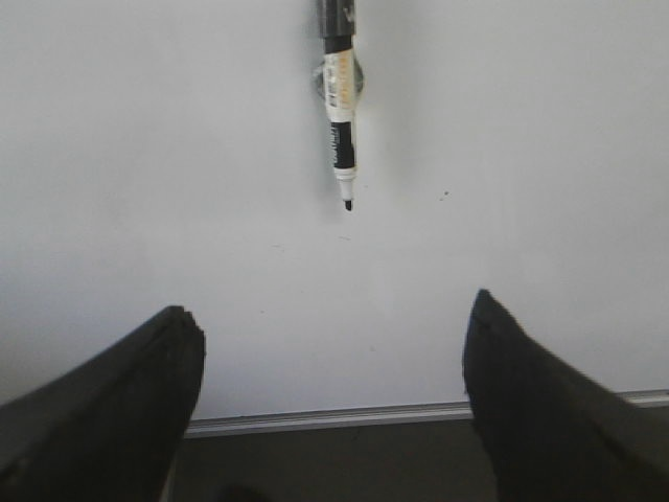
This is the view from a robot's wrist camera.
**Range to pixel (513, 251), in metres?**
0.367

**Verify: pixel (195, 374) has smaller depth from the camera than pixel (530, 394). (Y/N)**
N

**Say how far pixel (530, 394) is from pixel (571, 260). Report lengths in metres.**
0.315

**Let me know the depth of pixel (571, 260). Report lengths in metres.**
0.371

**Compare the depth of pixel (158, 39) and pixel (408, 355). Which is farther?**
pixel (408, 355)

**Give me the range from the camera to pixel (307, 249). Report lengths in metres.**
0.363

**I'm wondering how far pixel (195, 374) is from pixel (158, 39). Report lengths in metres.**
0.255

